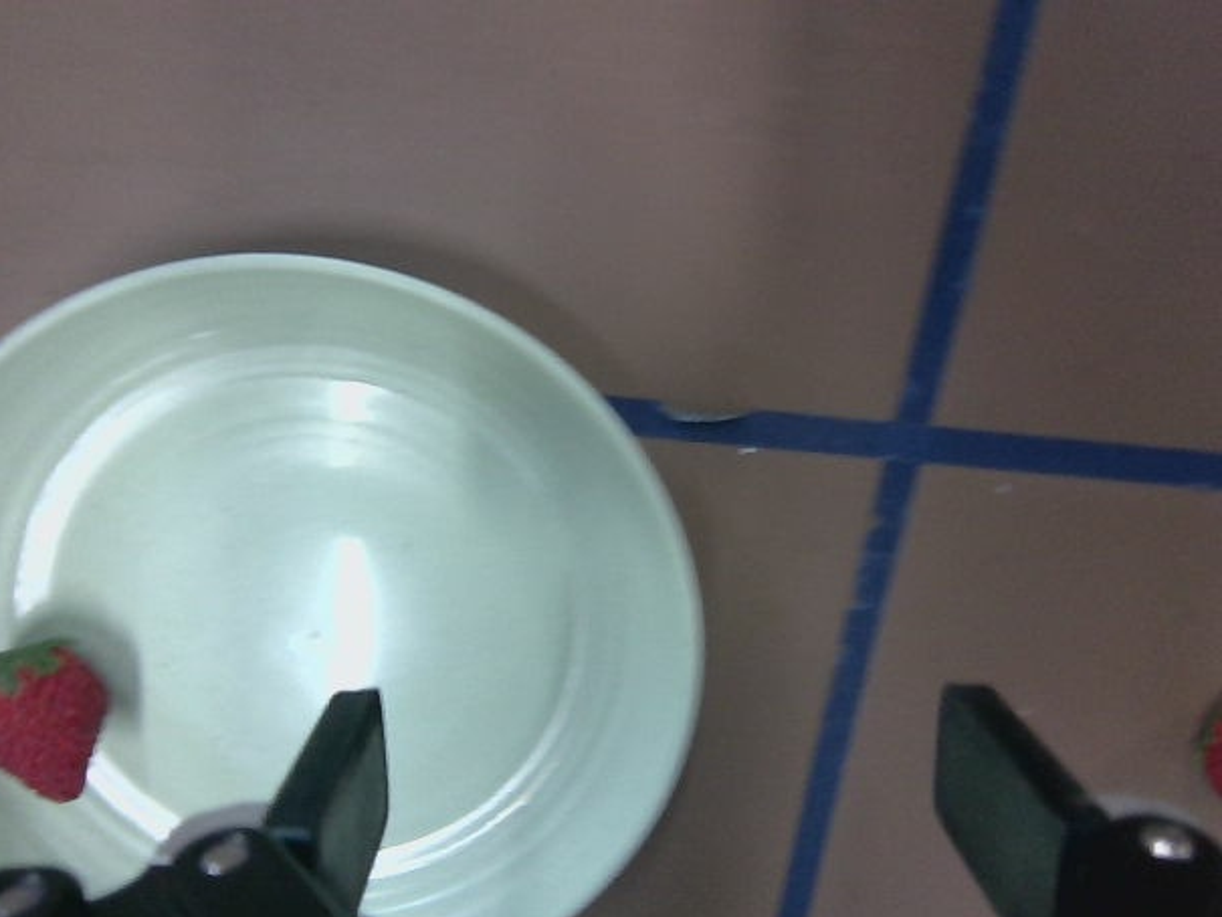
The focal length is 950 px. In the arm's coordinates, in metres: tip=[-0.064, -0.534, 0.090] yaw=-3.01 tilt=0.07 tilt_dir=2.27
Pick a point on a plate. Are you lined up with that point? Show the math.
Plate: at (285, 479)
Spot straight below the gripper: (634, 563)
Error right in the picture ≈ -0.084 m
Error up in the picture ≈ 0.020 m
Picture right, in the arm's axes = (cos(yaw), sin(yaw)) = (cos(-3.01), sin(-3.01)) = (-0.991, -0.131)
Picture up, in the arm's axes = (-sin(yaw), cos(yaw)) = (0.131, -0.991)
Move = error right × picture right + error up × picture up = -0.084 × (-0.991, -0.131) + 0.020 × (0.131, -0.991) = (0.086, -0.009) m
Target = tip + move = (-0.064, -0.534) + (0.086, -0.009) = (0.022, -0.543) m
Distance to move = √(0.086² + (-0.009)²) = 0.086 m
Lined up (within 0.02 m)? 0.086 ≥ 0.02, so no
